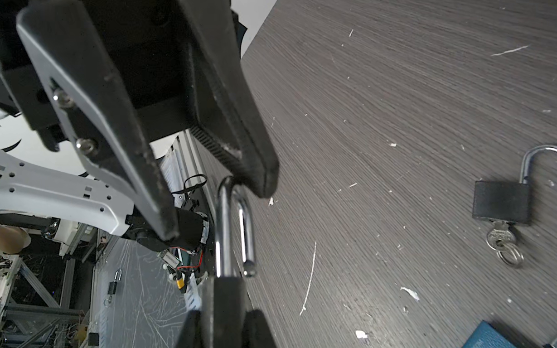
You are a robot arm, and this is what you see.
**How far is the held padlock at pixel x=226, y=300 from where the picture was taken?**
0.078 meters.

